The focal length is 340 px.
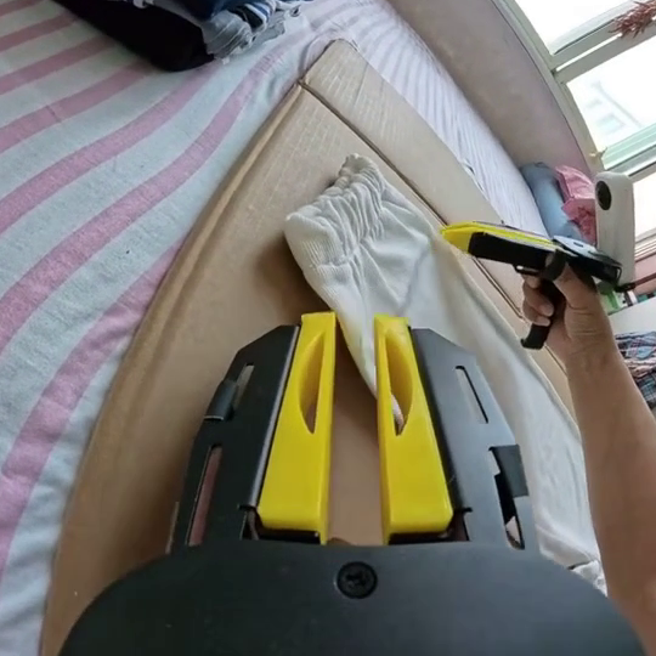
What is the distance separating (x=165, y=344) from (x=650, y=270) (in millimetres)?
4216

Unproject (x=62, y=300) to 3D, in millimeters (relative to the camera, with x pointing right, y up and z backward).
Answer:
(-140, 13, -149)

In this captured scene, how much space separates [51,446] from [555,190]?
251.7 cm

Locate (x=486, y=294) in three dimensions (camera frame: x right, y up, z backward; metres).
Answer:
(0.278, 0.058, -0.560)

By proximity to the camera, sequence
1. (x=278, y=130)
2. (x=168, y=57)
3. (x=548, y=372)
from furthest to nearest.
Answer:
1. (x=548, y=372)
2. (x=278, y=130)
3. (x=168, y=57)

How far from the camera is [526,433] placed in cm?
49.4

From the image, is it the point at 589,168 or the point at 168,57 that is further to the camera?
the point at 589,168

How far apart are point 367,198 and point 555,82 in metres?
2.507

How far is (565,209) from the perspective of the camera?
5.552 ft

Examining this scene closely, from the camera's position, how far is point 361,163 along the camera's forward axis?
314mm

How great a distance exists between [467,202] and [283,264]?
56.8 centimetres

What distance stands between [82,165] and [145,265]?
82 mm

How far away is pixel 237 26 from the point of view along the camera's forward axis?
214 millimetres

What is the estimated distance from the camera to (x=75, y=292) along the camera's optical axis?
0.155 metres

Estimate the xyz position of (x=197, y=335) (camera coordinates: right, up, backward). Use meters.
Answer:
(-0.074, -0.005, -0.188)

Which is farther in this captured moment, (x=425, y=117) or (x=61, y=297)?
(x=425, y=117)

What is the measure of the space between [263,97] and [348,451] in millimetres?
371

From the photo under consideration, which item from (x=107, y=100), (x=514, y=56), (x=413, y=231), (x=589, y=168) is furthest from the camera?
(x=589, y=168)

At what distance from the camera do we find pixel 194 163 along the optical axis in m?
0.238

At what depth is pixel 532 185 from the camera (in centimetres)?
195.9

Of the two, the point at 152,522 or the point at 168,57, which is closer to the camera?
the point at 152,522

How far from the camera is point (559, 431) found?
645mm

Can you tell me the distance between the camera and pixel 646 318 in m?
2.224
